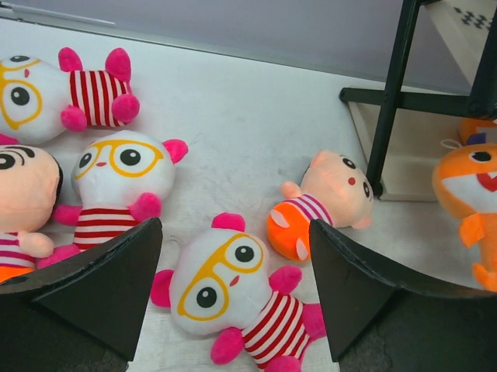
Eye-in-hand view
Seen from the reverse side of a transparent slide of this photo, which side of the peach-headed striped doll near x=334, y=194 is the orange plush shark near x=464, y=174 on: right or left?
left
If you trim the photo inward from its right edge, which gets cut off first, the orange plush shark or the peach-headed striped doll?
the orange plush shark
